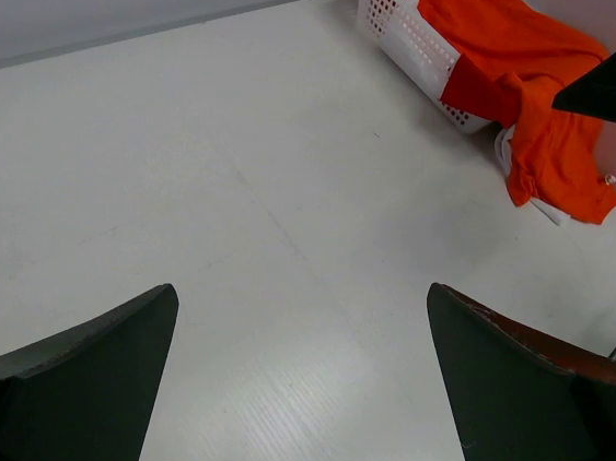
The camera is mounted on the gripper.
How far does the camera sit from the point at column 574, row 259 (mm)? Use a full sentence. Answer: The camera sees the point at column 574, row 259 at a depth of 601 millimeters.
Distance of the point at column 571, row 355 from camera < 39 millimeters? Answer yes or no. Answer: no
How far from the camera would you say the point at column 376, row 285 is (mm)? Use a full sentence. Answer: The point at column 376, row 285 has a depth from the camera of 494 millimeters.
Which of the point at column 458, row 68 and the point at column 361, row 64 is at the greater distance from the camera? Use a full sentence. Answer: Of the point at column 458, row 68 and the point at column 361, row 64, the one sitting further away is the point at column 361, row 64.
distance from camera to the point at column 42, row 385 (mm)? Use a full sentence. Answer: The distance from the camera to the point at column 42, row 385 is 73 millimeters.
